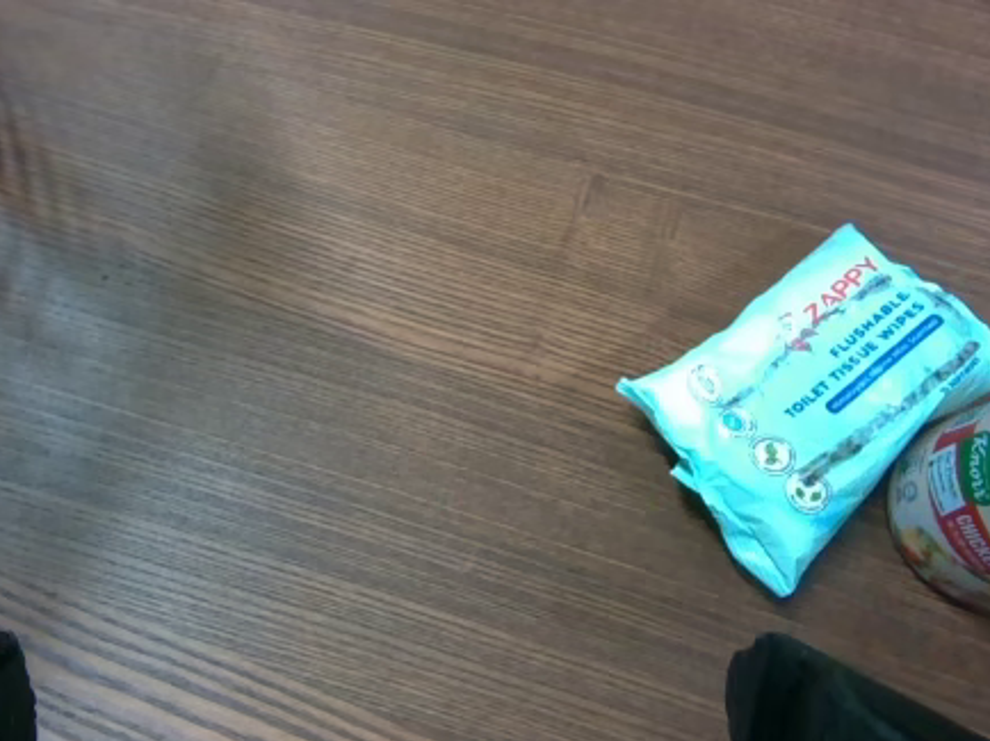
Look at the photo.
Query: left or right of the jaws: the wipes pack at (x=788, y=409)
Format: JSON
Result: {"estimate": "right"}
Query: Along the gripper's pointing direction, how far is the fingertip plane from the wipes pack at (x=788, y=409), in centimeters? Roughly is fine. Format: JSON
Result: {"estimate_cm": 15}
